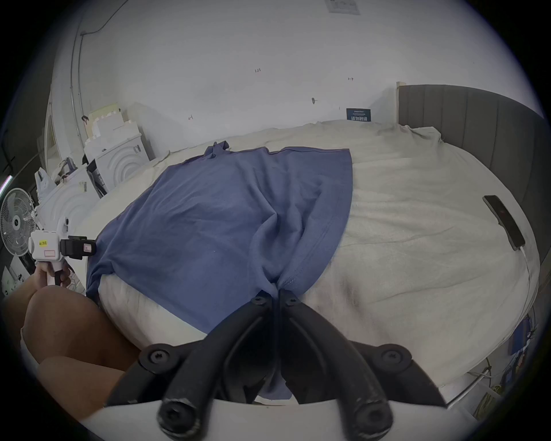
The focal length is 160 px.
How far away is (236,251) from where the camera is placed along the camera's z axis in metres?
0.175

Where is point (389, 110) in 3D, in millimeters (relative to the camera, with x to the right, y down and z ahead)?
(800, -766, 782)

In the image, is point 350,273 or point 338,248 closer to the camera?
point 350,273

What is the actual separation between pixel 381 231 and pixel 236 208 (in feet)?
0.651

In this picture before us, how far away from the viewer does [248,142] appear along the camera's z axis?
683 mm

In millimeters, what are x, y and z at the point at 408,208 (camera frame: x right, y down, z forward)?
(205, -18, 197)

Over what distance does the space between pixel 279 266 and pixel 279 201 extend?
10.4 centimetres

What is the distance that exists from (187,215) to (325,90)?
1.137m

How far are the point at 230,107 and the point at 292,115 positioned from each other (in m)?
0.465

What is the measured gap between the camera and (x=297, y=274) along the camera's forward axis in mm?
139

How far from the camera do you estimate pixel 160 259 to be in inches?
7.29

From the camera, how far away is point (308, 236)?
0.564 feet

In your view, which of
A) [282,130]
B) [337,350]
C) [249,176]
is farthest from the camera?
[282,130]

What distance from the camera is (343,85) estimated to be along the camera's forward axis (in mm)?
769

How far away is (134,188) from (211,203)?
0.682m

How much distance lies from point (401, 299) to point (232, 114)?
133.9 cm

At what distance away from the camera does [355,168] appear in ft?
1.042

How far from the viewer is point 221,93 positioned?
92.9 centimetres

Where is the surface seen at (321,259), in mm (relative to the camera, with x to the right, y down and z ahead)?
(46, 39, 158)

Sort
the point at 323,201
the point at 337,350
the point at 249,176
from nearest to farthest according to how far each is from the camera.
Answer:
the point at 337,350, the point at 323,201, the point at 249,176

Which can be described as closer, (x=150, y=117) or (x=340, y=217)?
(x=340, y=217)

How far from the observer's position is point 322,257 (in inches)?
6.29

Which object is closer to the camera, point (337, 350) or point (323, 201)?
point (337, 350)
